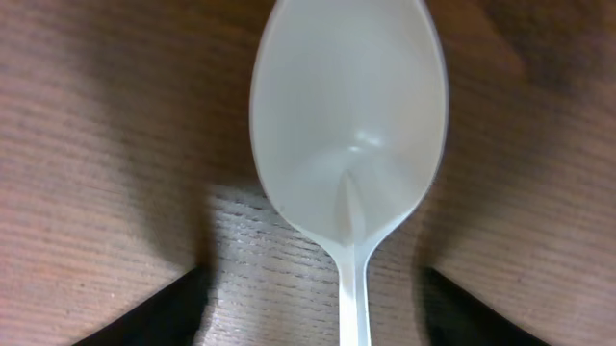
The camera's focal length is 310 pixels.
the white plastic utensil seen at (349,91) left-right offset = 0.009 m to the right
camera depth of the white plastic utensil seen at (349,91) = 0.062 m
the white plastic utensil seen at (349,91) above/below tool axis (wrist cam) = 0.059 m up
